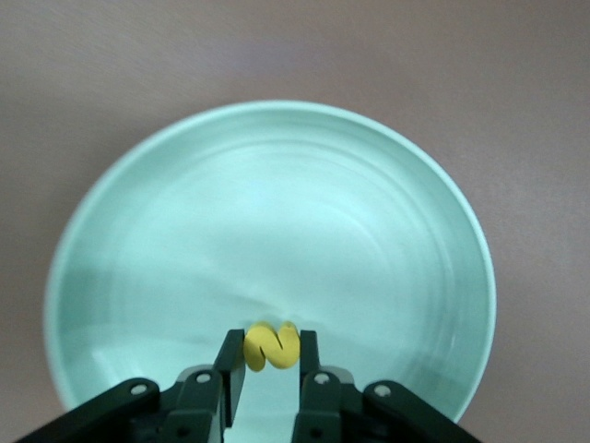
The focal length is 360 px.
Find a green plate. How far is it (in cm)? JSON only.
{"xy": [120, 240], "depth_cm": 15.7}
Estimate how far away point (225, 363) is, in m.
0.130
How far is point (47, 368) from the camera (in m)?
0.177
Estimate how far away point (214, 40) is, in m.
0.160
